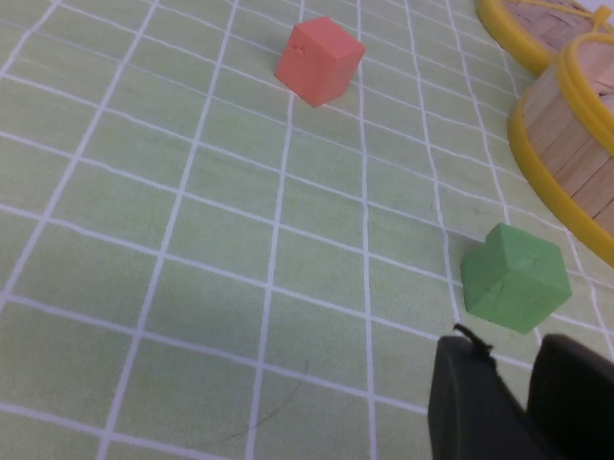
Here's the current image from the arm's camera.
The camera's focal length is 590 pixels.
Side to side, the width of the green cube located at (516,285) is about 0.053 metres.
